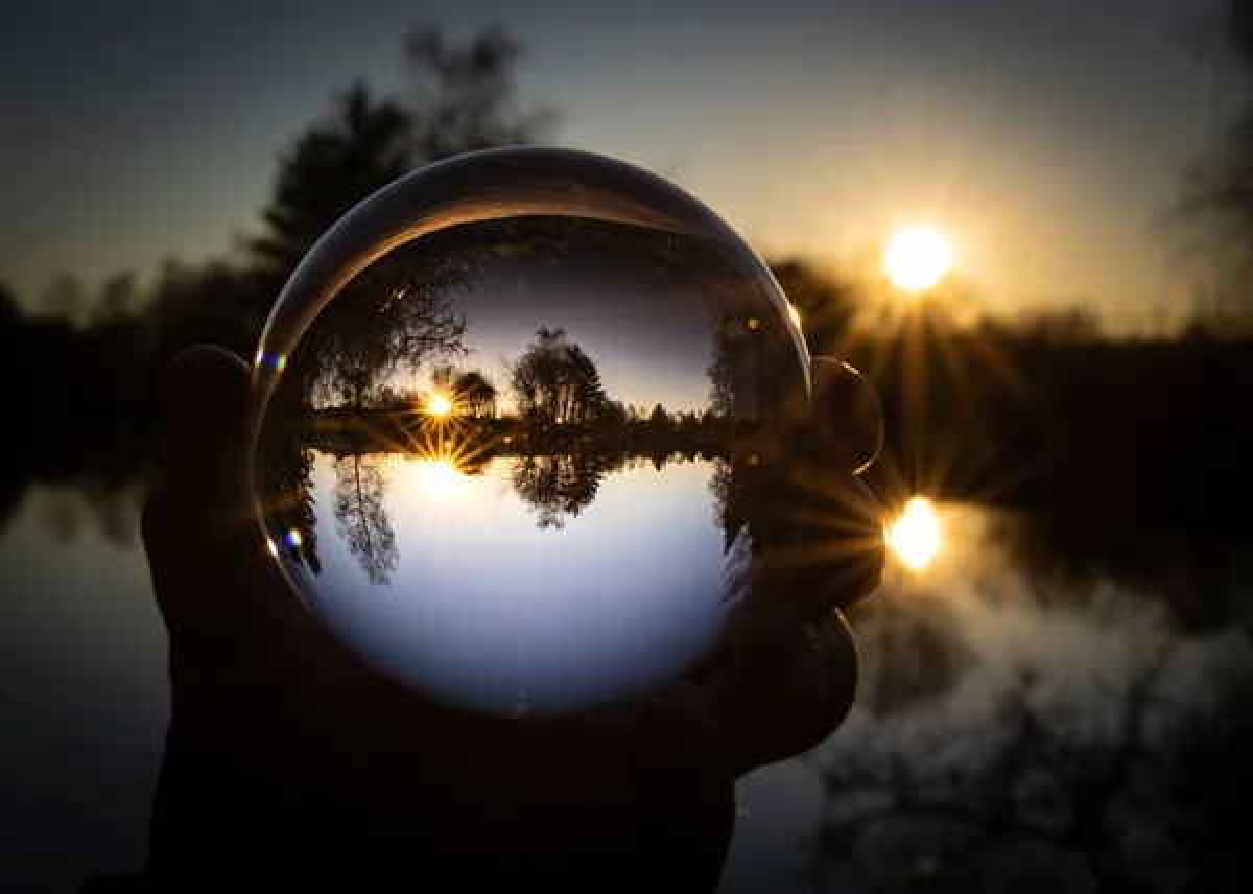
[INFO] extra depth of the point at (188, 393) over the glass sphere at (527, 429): 4.3 cm
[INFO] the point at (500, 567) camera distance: 24.1 cm
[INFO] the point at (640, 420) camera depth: 24.4 cm
